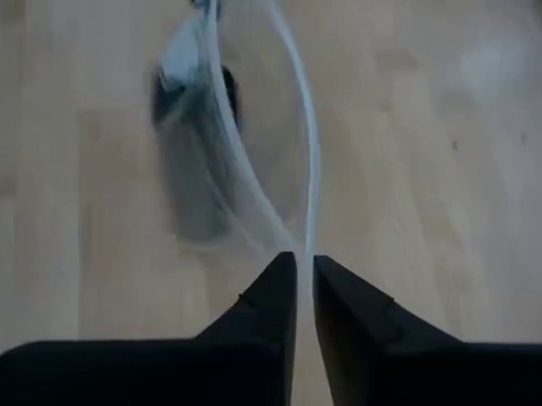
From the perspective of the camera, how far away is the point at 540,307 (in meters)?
0.281

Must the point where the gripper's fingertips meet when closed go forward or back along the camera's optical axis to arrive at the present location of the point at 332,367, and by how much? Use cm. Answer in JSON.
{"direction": "back", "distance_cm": 2.4}

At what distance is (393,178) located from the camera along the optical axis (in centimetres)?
30.2

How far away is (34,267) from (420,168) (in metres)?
0.302

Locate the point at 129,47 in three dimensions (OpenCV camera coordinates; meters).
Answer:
(-0.121, -0.132, 0.310)

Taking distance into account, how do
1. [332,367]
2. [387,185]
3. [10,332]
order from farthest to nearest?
[387,185] > [10,332] > [332,367]

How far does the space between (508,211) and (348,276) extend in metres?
0.283

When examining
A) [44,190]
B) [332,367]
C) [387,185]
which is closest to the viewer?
[332,367]

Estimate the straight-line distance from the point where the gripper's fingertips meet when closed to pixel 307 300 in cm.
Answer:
16.1

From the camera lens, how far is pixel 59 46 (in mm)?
302

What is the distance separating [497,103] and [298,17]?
202 mm

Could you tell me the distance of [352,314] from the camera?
69 mm

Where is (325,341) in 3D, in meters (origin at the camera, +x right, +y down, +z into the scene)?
(0.013, 0.034, 0.089)

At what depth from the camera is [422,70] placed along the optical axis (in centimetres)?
34.1

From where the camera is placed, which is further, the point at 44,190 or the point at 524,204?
the point at 524,204

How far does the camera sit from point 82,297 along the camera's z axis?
243 mm

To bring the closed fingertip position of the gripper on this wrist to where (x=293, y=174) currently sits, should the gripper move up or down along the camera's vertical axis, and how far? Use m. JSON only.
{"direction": "up", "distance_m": 0.042}

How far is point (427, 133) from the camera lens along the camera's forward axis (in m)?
0.320

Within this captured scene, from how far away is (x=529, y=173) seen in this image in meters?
0.319

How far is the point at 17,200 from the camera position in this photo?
0.847 feet

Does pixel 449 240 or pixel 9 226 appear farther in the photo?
pixel 449 240

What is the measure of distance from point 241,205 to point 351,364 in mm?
212

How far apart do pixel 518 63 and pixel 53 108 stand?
0.425 meters

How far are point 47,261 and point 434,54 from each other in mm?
372

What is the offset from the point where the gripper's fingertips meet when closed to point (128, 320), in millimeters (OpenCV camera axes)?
(-105, 59, 133)

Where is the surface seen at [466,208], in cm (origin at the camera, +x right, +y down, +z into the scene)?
(16.1, 0.4, 30.1)

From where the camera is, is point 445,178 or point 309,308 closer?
point 309,308
